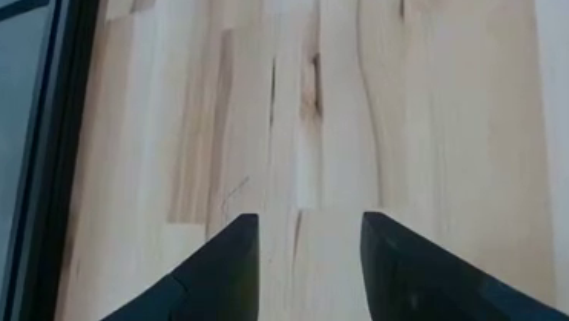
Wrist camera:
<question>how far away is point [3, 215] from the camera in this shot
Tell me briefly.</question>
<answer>The estimated depth of point [3, 215] from the camera is 1.73 meters.</answer>
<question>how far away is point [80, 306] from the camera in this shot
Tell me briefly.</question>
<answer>The estimated depth of point [80, 306] from the camera is 0.24 meters.</answer>
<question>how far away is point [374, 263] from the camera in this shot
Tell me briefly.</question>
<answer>The estimated depth of point [374, 263] from the camera is 0.10 meters.</answer>
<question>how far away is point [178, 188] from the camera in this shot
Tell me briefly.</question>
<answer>The estimated depth of point [178, 188] from the camera is 0.23 meters.</answer>
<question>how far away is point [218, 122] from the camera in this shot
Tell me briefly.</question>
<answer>The estimated depth of point [218, 122] from the camera is 0.22 meters.</answer>
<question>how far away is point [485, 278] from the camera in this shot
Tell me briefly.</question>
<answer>The estimated depth of point [485, 278] from the camera is 0.08 meters.</answer>
